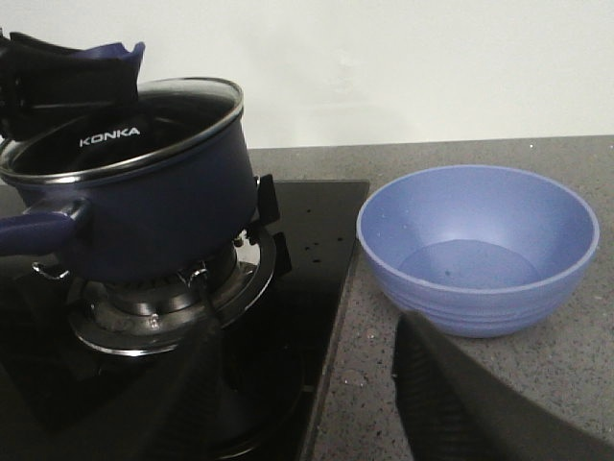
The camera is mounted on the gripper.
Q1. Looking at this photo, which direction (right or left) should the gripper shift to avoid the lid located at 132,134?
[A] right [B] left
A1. A

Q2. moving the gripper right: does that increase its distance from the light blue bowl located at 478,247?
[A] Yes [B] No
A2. B

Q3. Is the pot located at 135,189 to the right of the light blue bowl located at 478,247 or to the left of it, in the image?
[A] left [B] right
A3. A

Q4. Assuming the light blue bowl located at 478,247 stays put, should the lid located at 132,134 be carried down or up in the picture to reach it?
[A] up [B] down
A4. B

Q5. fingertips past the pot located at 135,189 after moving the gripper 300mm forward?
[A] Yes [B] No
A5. A

